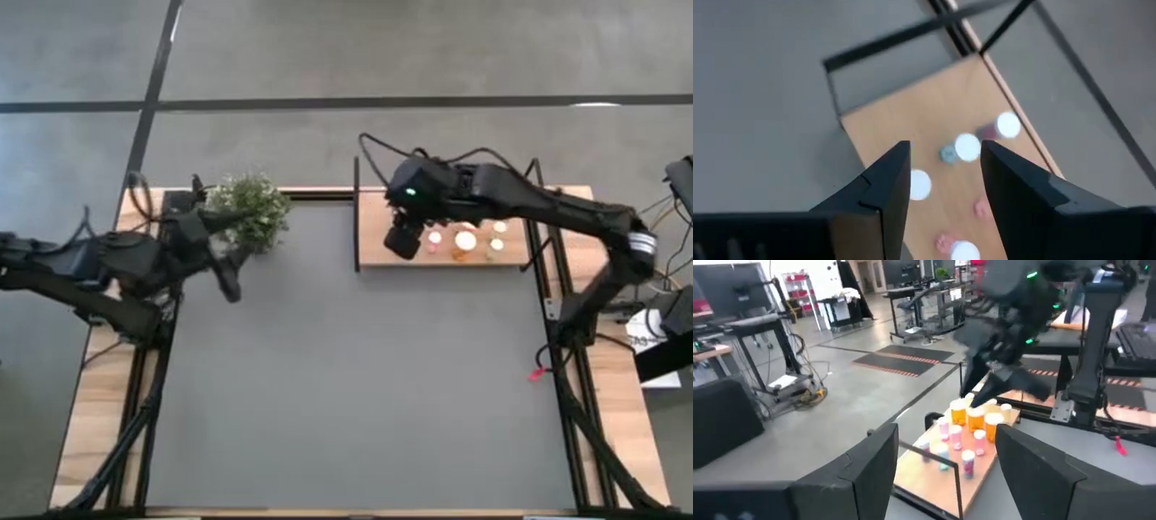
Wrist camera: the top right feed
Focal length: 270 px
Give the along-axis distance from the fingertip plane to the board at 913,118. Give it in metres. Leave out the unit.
0.197
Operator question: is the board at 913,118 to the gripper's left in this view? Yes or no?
yes
